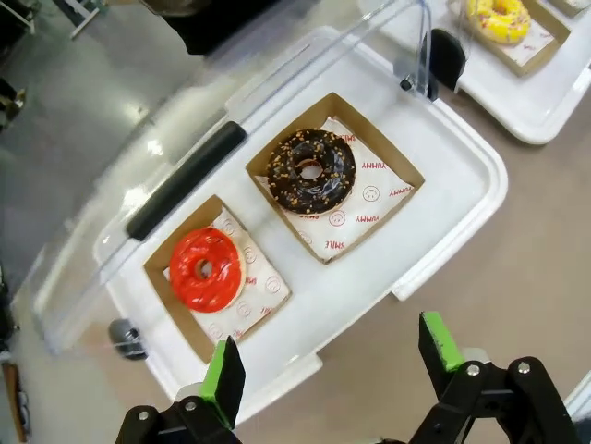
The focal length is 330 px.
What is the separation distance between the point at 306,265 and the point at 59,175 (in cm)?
205.6

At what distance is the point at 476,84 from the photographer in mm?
316

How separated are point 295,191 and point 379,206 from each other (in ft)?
0.286

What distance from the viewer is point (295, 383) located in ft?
1.098

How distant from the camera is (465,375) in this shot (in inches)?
3.28

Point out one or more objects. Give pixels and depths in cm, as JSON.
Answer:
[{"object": "red donut", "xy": [204, 268], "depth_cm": 35.4}]

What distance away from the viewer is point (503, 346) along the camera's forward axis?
0.292m

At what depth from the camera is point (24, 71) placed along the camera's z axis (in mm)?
2183

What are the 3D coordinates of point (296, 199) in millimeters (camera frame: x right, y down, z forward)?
(2, -27, 331)

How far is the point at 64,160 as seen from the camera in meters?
1.729

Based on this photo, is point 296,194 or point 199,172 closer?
point 199,172

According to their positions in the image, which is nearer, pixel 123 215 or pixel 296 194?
pixel 123 215

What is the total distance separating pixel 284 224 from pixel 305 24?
0.691 ft

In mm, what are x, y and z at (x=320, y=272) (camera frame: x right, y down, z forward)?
(26, 46, 340)

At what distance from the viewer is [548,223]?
0.296m

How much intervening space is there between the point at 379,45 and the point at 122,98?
1819 mm

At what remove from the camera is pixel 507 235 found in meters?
0.307

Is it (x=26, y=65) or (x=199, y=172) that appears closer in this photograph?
(x=199, y=172)
